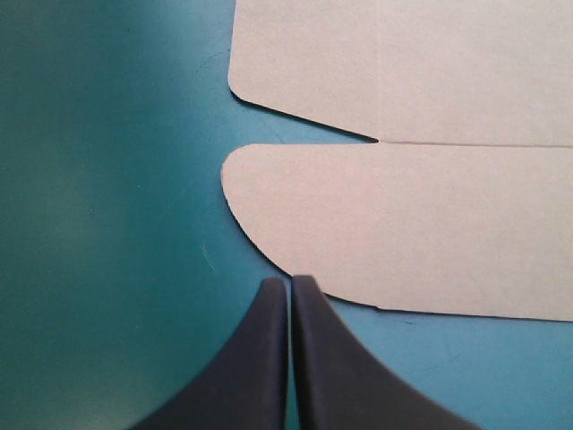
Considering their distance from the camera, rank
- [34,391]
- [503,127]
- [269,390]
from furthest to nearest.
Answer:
[503,127], [34,391], [269,390]

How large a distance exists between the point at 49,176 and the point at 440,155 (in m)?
0.239

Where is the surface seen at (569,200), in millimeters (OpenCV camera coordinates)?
(159, 4, 249)

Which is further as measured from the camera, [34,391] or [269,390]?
[34,391]

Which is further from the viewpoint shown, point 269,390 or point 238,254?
point 238,254

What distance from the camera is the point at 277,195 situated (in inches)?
10.27

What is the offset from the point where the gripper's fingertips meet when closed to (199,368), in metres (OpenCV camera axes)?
(-0.044, 0.057, 0.104)

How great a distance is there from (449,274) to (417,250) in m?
0.020

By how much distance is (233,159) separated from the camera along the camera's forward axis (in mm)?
273

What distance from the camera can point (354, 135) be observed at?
276mm

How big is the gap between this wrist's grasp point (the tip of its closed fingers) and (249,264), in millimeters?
127

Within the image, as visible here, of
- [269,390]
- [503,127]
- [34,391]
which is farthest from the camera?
[503,127]

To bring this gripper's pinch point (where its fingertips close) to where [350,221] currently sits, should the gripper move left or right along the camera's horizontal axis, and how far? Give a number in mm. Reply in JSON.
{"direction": "right", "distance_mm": 37}

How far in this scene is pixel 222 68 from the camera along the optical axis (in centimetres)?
30.4

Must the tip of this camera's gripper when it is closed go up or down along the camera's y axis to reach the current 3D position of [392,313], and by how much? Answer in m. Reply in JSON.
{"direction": "down", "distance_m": 0.030}

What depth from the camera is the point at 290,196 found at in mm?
260

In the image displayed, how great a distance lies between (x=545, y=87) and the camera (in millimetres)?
281

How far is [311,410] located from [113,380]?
0.636ft

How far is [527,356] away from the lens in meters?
0.217

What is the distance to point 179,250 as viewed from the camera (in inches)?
9.88

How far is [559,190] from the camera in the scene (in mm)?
251

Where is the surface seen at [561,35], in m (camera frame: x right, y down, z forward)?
(0.185, -0.105, 0.296)

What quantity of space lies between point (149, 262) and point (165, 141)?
79 millimetres

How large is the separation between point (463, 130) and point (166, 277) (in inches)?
7.70

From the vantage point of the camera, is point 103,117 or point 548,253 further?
point 103,117

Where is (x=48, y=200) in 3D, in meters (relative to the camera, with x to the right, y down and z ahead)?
(-0.142, 0.004, 0.270)
